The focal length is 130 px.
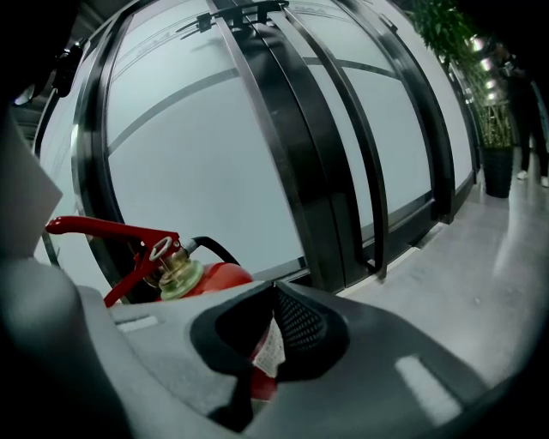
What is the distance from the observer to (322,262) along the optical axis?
419 mm

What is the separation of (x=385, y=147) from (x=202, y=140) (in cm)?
62.7

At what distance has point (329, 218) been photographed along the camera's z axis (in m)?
0.387

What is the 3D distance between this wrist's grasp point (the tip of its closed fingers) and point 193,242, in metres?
0.090

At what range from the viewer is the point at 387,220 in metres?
0.318

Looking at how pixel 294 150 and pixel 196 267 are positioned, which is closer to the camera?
pixel 196 267

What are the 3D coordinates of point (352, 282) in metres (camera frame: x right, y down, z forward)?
(0.318, 0.260, 0.454)

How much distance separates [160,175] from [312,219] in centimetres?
48.2

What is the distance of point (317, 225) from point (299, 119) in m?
0.319

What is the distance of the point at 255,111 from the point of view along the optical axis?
0.232 meters

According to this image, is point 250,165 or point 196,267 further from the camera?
point 250,165

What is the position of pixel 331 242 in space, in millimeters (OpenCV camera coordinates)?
(186, 77, 406)

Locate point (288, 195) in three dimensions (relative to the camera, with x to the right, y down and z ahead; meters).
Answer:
(0.029, -0.050, 0.275)

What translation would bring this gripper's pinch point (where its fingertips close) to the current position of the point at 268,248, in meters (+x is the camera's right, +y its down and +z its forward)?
(-0.013, 0.036, 0.281)

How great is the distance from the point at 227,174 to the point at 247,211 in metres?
0.116

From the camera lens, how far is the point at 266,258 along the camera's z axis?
394 mm

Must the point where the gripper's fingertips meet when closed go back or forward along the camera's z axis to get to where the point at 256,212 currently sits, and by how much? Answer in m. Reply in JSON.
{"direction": "forward", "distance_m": 0.255}

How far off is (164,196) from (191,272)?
1.188 feet

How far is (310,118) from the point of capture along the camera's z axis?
12.29 inches

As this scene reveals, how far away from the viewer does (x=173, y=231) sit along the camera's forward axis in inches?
13.55

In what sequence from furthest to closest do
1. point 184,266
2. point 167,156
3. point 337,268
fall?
point 337,268, point 167,156, point 184,266

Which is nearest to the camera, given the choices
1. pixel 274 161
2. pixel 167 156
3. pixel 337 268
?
pixel 274 161

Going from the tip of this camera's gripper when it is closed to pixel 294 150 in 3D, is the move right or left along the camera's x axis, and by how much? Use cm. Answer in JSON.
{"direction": "right", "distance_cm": 6.0}

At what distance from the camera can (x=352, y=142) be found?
346 millimetres

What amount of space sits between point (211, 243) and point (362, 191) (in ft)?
1.507

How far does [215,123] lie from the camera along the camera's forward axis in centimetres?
29.5

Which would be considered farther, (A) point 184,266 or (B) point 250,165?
(B) point 250,165
